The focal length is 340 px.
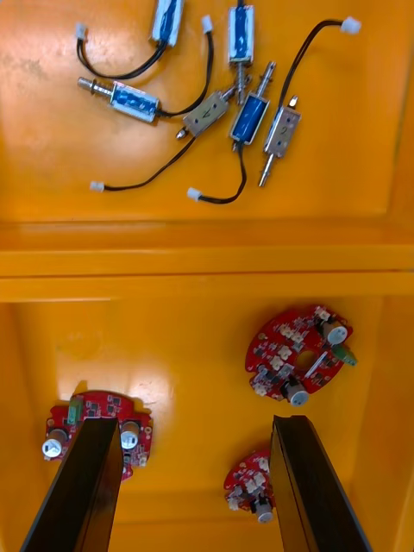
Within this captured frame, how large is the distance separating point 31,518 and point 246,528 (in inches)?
7.97

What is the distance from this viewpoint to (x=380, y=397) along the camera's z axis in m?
0.288

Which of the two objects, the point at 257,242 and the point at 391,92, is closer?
the point at 257,242

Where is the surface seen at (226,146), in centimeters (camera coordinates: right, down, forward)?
(1.9, -8.5, 23.6)

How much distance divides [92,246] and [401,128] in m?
0.226

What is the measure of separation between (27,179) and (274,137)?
0.569ft

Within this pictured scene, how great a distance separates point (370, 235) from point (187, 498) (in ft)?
0.985

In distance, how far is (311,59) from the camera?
8.73 inches

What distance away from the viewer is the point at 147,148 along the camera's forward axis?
0.769 feet

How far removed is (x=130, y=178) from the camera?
0.240m

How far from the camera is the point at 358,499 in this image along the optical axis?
0.326 metres

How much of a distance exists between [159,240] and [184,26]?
137 millimetres

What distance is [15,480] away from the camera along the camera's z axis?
0.893ft

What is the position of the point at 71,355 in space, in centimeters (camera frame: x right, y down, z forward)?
(-10.6, 7.3, 28.0)

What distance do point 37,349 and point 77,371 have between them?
0.121 feet

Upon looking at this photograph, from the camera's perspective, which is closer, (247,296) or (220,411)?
(247,296)

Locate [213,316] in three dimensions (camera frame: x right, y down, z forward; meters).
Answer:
(0.012, 0.039, 0.273)

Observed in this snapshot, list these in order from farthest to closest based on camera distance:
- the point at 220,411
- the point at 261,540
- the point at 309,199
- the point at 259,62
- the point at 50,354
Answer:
1. the point at 261,540
2. the point at 220,411
3. the point at 50,354
4. the point at 309,199
5. the point at 259,62

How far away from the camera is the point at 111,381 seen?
28.8 cm

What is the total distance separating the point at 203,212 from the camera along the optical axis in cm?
24.9

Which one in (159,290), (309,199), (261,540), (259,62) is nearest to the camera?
(159,290)

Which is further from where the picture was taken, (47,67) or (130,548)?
(130,548)

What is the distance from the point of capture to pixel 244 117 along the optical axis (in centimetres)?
22.1
